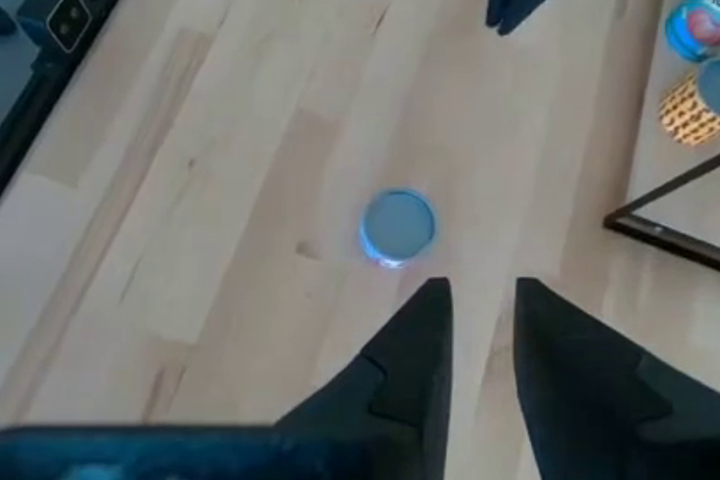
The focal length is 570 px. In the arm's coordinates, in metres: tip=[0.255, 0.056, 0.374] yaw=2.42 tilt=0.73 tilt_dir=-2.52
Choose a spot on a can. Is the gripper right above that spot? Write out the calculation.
Can: at (396, 226)
Going straight down, the gripper lands at: (334, 385)
Offset right in the image ≈ 0.046 m
Offset up in the image ≈ 0.134 m
Image right, in the arm's axes = (cos(yaw), sin(yaw)) = (cos(2.42), sin(2.42)) = (-0.751, 0.661)
Image up, in the arm's axes = (-sin(yaw), cos(yaw)) = (-0.661, -0.751)
Move = offset right · image right + offset up · image up = 0.046 · (-0.751, 0.661) + 0.134 · (-0.661, -0.751) = (-0.123, -0.070) m
New position = tip + move = (0.255, 0.056) + (-0.123, -0.070) = (0.132, -0.014) m
Distance to move = √((-0.123)² + (-0.070)²) = 0.142 m
Lined up (within 0.02 m)? 0.142 ≥ 0.02, so no
